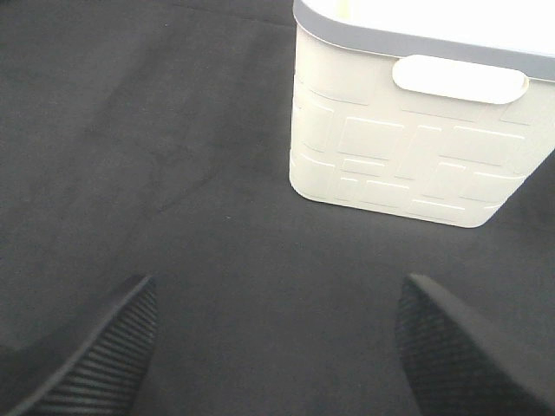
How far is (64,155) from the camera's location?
45.5 cm

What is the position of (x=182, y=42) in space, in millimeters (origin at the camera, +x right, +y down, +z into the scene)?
(-132, -209, 604)

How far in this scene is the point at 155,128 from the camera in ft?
1.612

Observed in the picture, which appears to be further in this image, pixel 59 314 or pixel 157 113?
pixel 157 113

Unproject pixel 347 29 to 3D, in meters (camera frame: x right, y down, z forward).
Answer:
(0.045, -0.105, 0.280)

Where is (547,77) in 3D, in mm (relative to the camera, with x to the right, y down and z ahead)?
(178, -76, 289)

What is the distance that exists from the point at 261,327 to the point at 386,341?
0.103 metres

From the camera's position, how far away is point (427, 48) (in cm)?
28.3

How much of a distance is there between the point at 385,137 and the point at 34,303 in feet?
1.029

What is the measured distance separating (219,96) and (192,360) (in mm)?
321

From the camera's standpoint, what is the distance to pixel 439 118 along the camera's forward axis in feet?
1.082

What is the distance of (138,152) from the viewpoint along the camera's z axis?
0.466 m

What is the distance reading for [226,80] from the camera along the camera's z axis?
1.836 ft

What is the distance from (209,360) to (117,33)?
1.542ft

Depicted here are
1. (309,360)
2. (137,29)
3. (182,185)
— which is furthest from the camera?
(137,29)

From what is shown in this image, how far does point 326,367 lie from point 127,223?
0.220 meters

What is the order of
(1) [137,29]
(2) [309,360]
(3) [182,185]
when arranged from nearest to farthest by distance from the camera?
(2) [309,360], (3) [182,185], (1) [137,29]

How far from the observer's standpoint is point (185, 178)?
1.473ft

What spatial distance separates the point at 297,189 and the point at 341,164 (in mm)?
68

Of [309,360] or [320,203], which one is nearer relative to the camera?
[309,360]

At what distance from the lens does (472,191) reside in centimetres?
39.3

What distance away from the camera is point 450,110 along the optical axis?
32.2 centimetres

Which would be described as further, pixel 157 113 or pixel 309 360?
pixel 157 113
